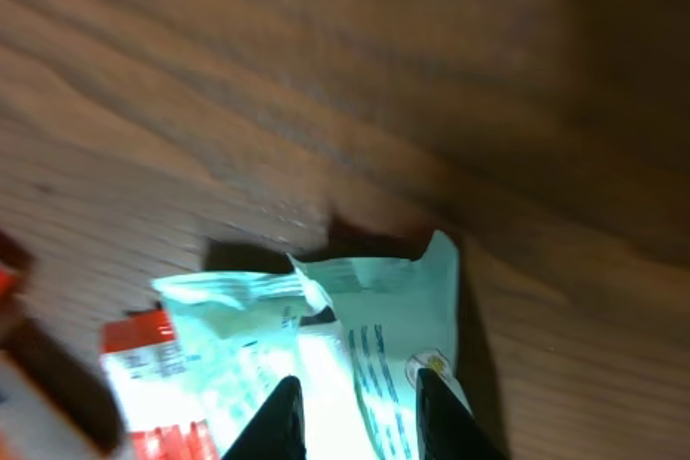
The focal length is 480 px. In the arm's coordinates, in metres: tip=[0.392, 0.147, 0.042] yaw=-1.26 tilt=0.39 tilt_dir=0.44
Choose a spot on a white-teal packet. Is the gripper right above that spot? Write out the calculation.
White-teal packet: at (347, 323)
Where the gripper would land: (352, 377)
Gap right in the image ≈ -0.002 m
Gap up in the image ≈ 0.013 m
Image right, in the arm's axes = (cos(yaw), sin(yaw)) = (cos(-1.26), sin(-1.26)) = (0.306, -0.952)
Image up, in the arm's axes = (-sin(yaw), cos(yaw)) = (0.952, 0.306)
Move = gap right * image right + gap up * image up = -0.002 * (0.306, -0.952) + 0.013 * (0.952, 0.306) = (0.012, 0.006) m
New position = tip + move = (0.392, 0.147) + (0.012, 0.006) = (0.404, 0.153) m
Length of the move = sqrt(0.012^2 + 0.006^2) = 0.013 m
Lined up (within 0.02 m)? 0.013 < 0.02, so yes
